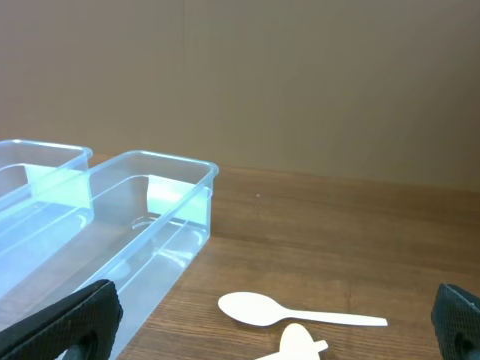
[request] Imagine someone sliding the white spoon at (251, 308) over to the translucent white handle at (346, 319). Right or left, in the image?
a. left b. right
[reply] b
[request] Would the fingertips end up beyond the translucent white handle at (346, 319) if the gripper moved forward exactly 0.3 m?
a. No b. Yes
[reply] b
